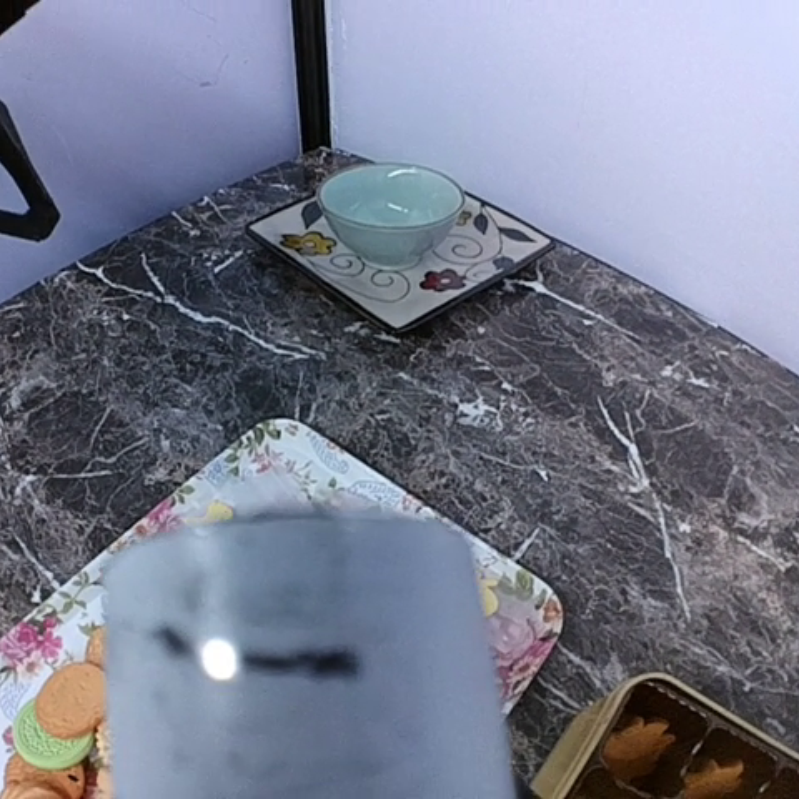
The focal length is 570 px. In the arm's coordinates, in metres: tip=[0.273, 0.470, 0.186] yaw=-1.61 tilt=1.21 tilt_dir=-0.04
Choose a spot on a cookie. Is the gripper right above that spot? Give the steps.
Cookie: at (70, 703)
Going straight down, the gripper lands at: (335, 781)
Offset right in the picture ~ -0.126 m
Offset up in the picture ~ 0.026 m
Picture right, in the arm's axes = (cos(yaw), sin(yaw)) = (cos(-1.61), sin(-1.61)) = (-0.039, -0.999)
Picture up, in the arm's axes = (-sin(yaw), cos(yaw)) = (0.999, -0.039)
Move = offset right * picture right + offset up * picture up = -0.126 * (-0.039, -0.999) + 0.026 * (0.999, -0.039) = (0.031, 0.125) m
Goal = tip + move = (0.273, 0.470) + (0.031, 0.125) = (0.304, 0.595) m
Distance to move = sqrt(0.031**2 + 0.125**2) = 0.129 m
Lined up (within 0.02 m)? 0.129 >= 0.02, so no
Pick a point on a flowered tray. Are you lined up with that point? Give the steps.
Flowered tray: at (282, 465)
Going straight down, the gripper lands at: (335, 781)
Offset right in the picture ~ -0.030 m
Offset up in the picture ~ 0.183 m
Picture right, in the arm's axes = (cos(yaw), sin(yaw)) = (cos(-1.61), sin(-1.61)) = (-0.039, -0.999)
Picture up, in the arm's axes = (-sin(yaw), cos(yaw)) = (0.999, -0.039)
Move = offset right * picture right + offset up * picture up = -0.030 * (-0.039, -0.999) + 0.183 * (0.999, -0.039) = (0.184, 0.023) m
Goal = tip + move = (0.273, 0.470) + (0.184, 0.023) = (0.457, 0.493) m
Distance to move = sqrt(0.184**2 + 0.023**2) = 0.185 m
Lined up (within 0.02 m)? 0.185 >= 0.02, so no
